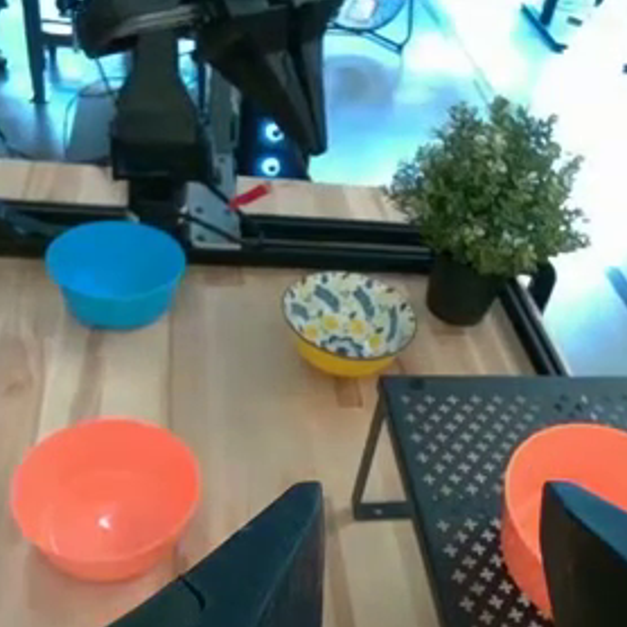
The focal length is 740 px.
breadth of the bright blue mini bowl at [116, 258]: 113 millimetres
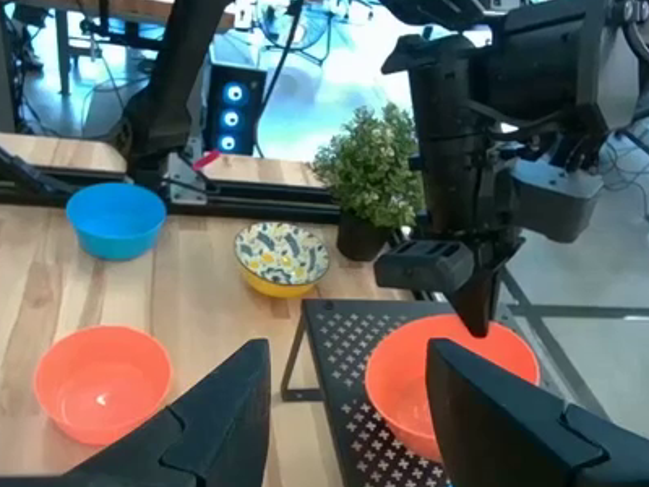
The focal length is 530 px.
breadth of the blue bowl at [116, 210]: 113 millimetres
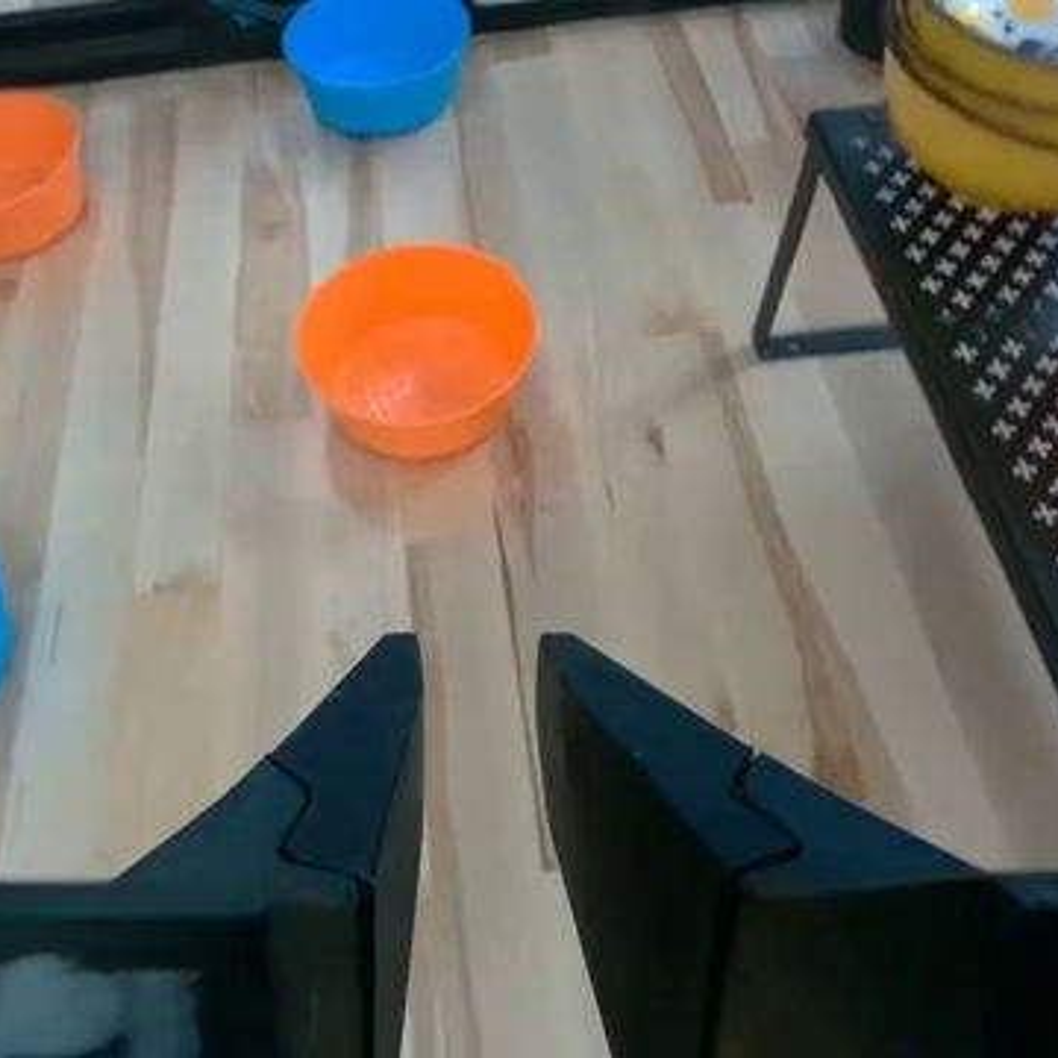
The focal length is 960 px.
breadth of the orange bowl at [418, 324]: 116 millimetres
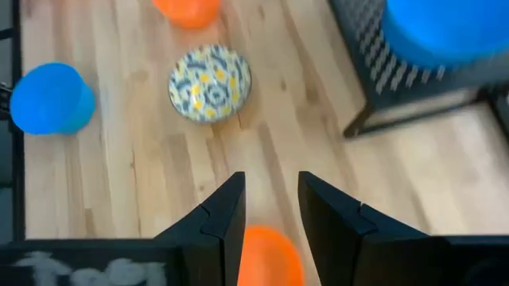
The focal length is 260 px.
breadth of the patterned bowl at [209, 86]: 113 millimetres
